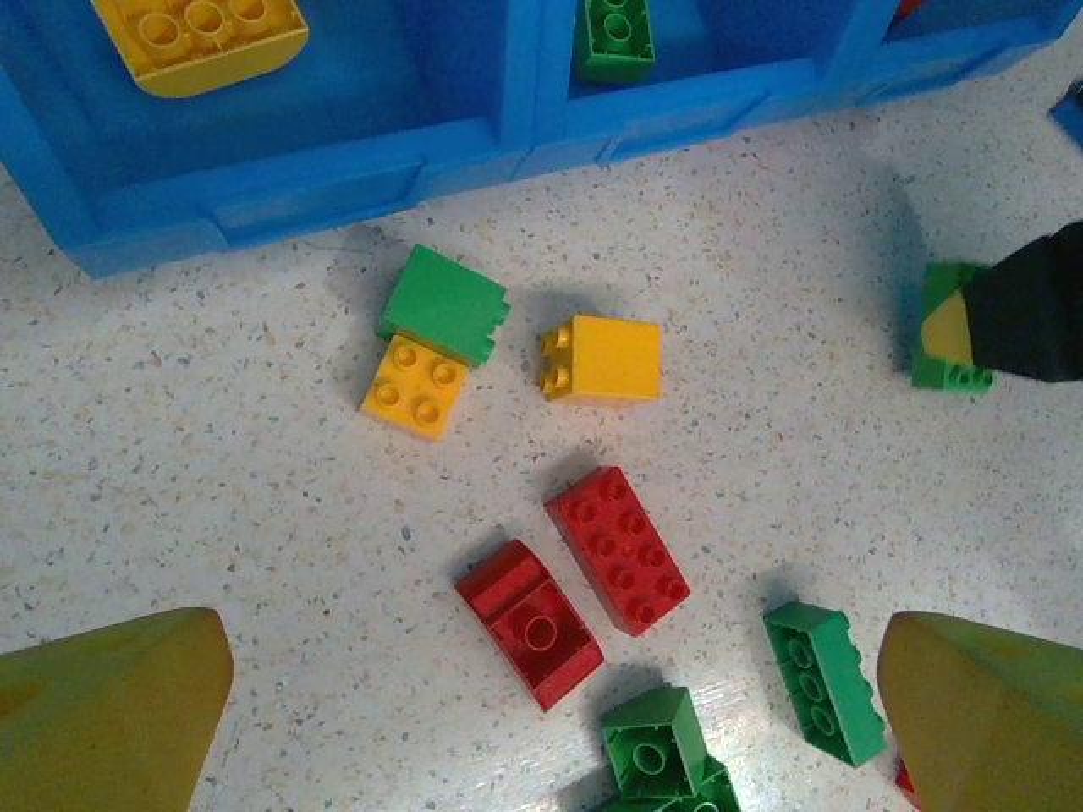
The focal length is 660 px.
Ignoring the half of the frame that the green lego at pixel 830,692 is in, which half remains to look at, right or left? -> Left.
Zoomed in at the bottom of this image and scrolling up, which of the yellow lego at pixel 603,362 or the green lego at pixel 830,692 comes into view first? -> The green lego.
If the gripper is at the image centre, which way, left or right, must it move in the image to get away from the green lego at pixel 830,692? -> Left.
